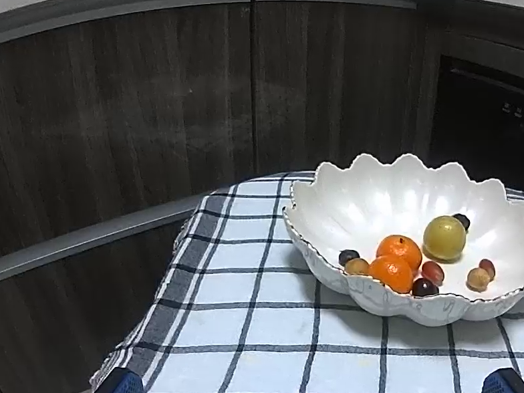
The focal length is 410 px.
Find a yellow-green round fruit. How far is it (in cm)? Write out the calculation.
Position in the image: (445, 235)
Edge pixels: (424, 233), (465, 243)
Size in pixels = sqrt((465 - 424)^2 + (243 - 233)^2) = 42 px
True size ≈ 4.6 cm
Distance = focal length * true size / size in pixels = 410 * 4.6 / 42 = 44.9 cm
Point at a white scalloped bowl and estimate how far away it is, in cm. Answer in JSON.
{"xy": [352, 208], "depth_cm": 49.9}
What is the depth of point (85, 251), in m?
0.581
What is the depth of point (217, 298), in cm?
38.6
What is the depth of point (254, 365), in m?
0.323
